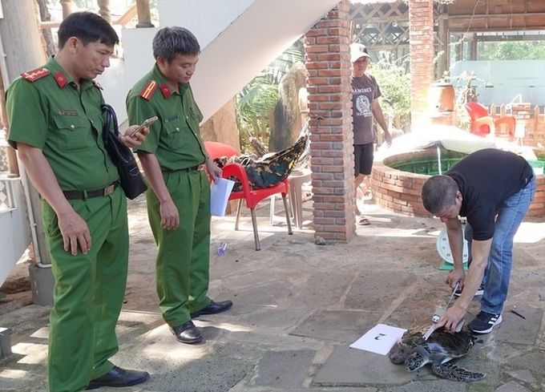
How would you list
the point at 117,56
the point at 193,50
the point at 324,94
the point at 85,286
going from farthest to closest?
the point at 324,94, the point at 117,56, the point at 193,50, the point at 85,286

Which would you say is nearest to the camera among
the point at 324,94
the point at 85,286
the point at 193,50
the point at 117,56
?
the point at 85,286

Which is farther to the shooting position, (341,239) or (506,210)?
(341,239)

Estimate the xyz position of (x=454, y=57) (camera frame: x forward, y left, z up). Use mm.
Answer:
(17219, -5525, 4201)

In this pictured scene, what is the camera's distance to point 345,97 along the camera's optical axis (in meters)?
5.30

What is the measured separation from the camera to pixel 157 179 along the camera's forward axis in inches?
127

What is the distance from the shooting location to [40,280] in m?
4.25

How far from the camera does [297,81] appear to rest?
11461 mm

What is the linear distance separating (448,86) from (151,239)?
575 centimetres

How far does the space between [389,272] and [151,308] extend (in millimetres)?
1892

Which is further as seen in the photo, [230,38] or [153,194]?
[230,38]

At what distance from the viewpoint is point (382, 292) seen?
4.17m

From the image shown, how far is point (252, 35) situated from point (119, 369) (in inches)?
112

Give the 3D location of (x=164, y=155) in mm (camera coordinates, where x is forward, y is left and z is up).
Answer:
(3357, 637, 237)

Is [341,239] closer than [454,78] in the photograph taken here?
Yes

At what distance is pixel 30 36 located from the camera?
393 centimetres

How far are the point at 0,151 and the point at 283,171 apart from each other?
2.48 meters

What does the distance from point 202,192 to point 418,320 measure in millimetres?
1615

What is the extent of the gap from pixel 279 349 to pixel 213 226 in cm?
314

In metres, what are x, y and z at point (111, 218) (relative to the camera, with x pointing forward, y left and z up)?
(2.80, 0.80, -0.11)

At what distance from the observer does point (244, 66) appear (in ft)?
17.3

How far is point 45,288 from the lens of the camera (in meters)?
4.26

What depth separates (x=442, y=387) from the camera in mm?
2842
